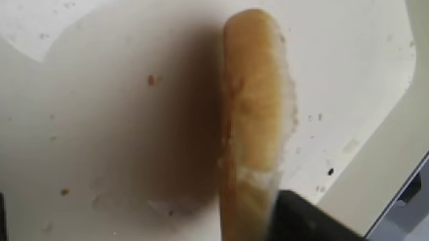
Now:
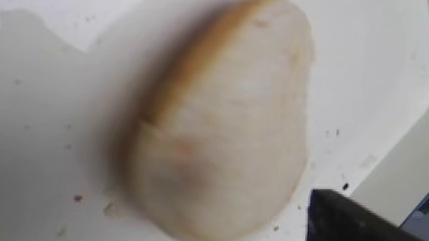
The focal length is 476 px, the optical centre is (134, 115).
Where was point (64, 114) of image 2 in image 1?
[47, 105]
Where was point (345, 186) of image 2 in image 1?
[330, 172]
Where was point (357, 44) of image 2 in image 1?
[334, 27]
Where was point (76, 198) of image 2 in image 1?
[63, 192]
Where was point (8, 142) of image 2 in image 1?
out of view
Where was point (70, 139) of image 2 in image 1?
[54, 130]
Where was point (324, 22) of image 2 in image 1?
[301, 6]
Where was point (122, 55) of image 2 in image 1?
[103, 42]
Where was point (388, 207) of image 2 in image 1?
[374, 189]
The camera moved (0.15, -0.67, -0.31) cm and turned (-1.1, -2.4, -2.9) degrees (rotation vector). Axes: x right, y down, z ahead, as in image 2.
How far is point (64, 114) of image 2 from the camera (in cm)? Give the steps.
Match in image 1: (47, 105)
Lens distortion: small
Corrected for the turn = (47, 105) rotated by (1.1, 2.4, 2.9) degrees = (68, 92)
Shift in y = 92 - 114 = -22 px
Pixels from centre = 92 - 115 = -23 px
Depth = (focal length * move down - pixels from centre * move ahead) / shift = (476 * (-0.67) - (-23) * (-0.31)) / (-22) = (-318.92 - 7.13) / (-22) = -326.05 / (-22) = 14.8 cm
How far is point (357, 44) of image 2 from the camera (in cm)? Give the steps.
Match in image 1: (334, 27)
Lens distortion: small
Corrected for the turn = (334, 27) rotated by (1.1, 2.4, 2.9) degrees = (363, 27)
Shift in y = 27 - 44 = -17 px
Pixels from centre = 27 - 115 = -88 px
Depth = (focal length * move down - pixels from centre * move ahead) / shift = (476 * (-0.67) - (-88) * (-0.31)) / (-17) = (-318.92 - 27.28) / (-17) = -346.2 / (-17) = 20.4 cm
